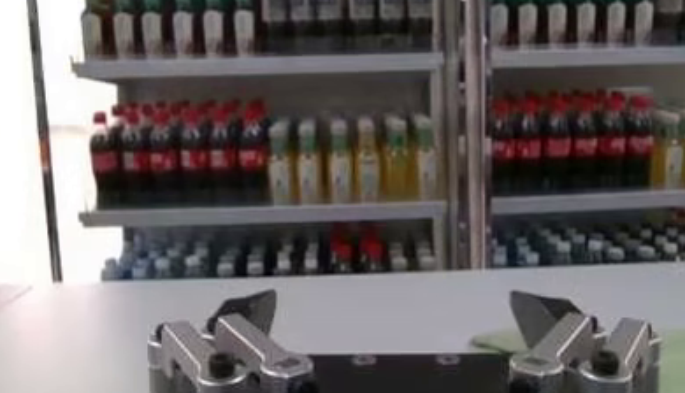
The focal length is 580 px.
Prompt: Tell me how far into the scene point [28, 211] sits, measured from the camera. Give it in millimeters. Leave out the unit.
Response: 2030

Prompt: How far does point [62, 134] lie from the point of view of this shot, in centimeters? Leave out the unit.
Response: 189.5

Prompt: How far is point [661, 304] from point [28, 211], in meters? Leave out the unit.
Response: 2.016

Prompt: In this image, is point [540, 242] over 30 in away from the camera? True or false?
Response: True

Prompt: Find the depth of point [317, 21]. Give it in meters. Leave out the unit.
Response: 1.358

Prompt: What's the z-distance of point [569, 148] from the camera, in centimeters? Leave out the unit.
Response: 139.3

